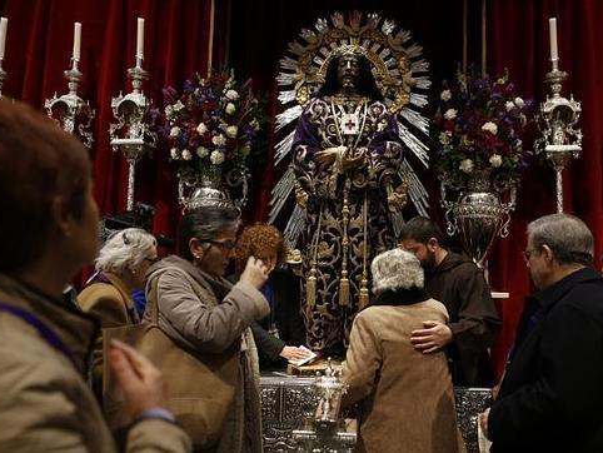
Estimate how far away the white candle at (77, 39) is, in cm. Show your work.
Edge pixels: (78, 21), (76, 60)
Actual size ≈ 28.4 cm
Size in the image = √((78 - 76)² + (60 - 21)²) = 39 px
Focal length ≈ 680 px
Distance from the camera = focal length × actual size / size in the image = 680 × 28.4 / 39 = 495.2 cm
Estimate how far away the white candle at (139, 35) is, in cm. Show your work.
Edge pixels: (140, 16), (139, 58)
Actual size ≈ 31.0 cm
Size in the image = √((140 - 139)² + (58 - 16)²) = 42 px
Distance from the camera = focal length × actual size / size in the image = 680 × 31.0 / 42 = 501.9 cm
